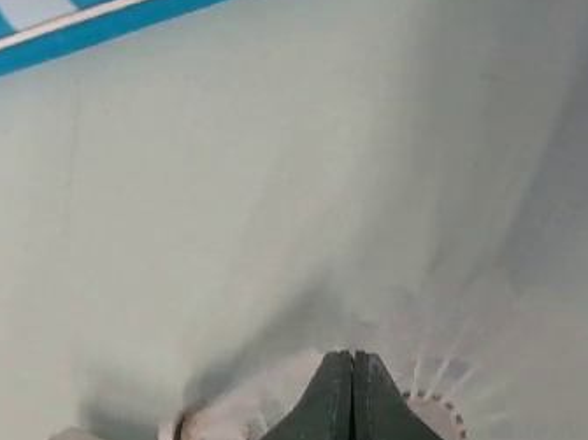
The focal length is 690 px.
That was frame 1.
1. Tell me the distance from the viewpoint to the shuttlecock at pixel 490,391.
Approx. 21.0 cm
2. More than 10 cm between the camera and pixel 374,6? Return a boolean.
True
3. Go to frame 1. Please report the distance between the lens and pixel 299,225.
Approx. 23.9 cm
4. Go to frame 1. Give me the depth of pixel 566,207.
Approx. 19.6 cm
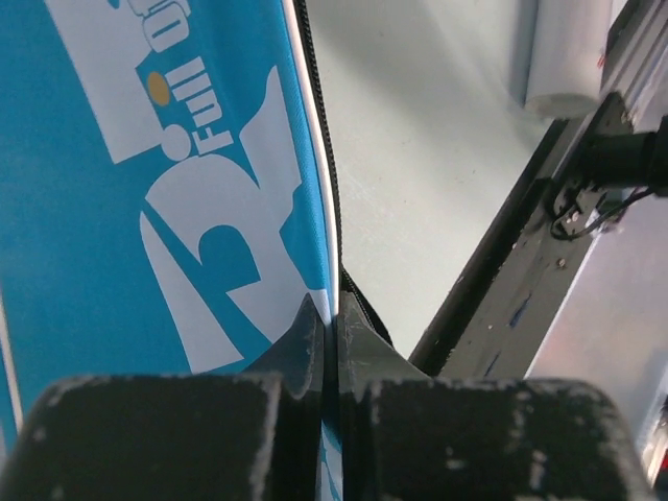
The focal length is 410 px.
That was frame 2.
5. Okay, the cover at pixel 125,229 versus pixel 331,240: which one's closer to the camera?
Pixel 331,240
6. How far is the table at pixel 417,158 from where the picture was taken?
Approx. 35.6 cm
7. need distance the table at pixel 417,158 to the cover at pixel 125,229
Approx. 24.4 cm
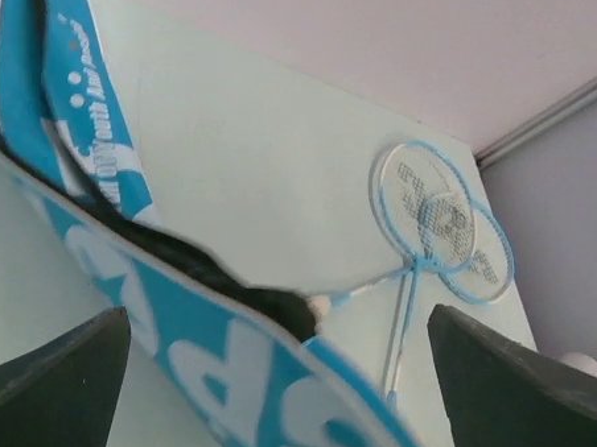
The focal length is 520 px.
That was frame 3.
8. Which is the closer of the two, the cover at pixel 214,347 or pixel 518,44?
The cover at pixel 214,347
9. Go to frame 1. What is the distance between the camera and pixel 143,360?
Approx. 27.9 cm
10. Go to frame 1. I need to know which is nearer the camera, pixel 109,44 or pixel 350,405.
Pixel 350,405
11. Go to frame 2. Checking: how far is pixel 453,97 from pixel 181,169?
Approx. 27.9 cm
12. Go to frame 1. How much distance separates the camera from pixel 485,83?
Approx. 20.5 cm
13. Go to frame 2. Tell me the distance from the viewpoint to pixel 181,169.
Approx. 18.5 cm
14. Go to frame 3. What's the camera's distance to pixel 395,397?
Approx. 60.3 cm
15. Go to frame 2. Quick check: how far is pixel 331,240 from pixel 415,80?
Approx. 26.6 cm
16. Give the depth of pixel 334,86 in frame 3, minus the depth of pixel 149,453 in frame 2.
78.6 cm
